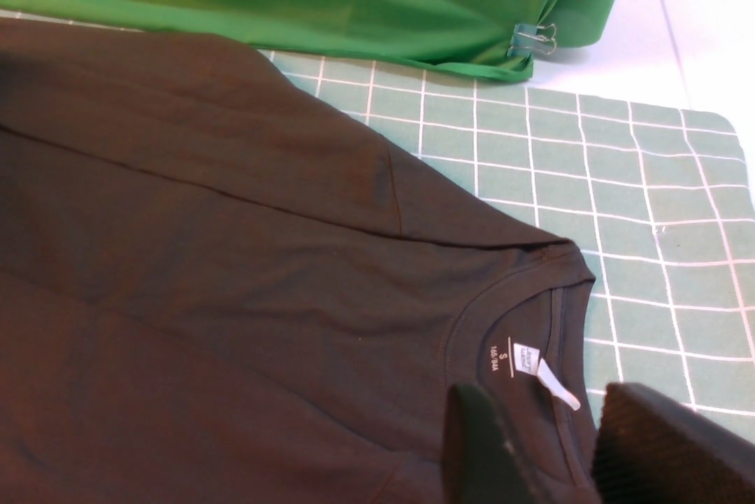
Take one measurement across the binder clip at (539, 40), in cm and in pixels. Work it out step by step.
Physical size ≈ 4.1 cm
Edges: (511, 40), (555, 40)
Size in pixels = 555 − 511 = 44 px
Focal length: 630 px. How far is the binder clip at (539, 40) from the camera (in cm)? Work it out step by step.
Depth = focal length × physical size / size in pixels = 630 × 4.1 / 44 = 58.7 cm
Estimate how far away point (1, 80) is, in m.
0.548
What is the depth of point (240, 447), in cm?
39.0
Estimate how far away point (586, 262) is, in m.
0.497
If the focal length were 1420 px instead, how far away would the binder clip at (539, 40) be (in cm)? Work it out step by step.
Depth = focal length × physical size / size in pixels = 1420 × 4.1 / 44 = 132.3 cm
